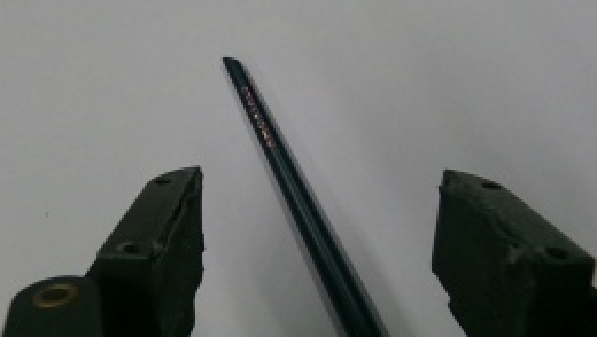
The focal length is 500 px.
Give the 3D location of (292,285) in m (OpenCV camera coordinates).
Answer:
(-0.002, 0.032, 0.135)

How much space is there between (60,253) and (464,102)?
0.128m

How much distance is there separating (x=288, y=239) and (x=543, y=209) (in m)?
0.069

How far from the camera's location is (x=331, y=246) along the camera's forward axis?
135mm

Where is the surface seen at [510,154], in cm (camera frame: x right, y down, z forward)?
(5.9, -0.4, 14.3)

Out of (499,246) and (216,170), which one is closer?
(499,246)

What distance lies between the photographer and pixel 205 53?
16.7 cm

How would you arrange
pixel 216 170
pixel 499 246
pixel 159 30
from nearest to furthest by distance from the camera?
1. pixel 499 246
2. pixel 216 170
3. pixel 159 30

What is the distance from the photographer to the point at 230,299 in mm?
135

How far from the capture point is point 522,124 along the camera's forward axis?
0.479 feet

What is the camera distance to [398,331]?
12.8 cm

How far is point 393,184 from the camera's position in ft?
0.470

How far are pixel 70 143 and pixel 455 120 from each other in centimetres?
12.1

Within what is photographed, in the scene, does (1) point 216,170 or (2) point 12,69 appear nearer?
(1) point 216,170

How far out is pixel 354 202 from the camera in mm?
142

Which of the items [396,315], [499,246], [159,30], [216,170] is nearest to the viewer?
[499,246]

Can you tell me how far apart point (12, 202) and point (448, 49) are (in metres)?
0.146

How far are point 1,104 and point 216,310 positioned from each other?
0.107 m

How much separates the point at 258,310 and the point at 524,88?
0.329 ft

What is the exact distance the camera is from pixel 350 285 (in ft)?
0.428

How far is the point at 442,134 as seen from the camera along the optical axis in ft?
0.484

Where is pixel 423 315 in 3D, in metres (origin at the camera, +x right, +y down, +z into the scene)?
(0.032, 0.038, 0.129)

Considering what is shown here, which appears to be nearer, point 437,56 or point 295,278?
point 295,278
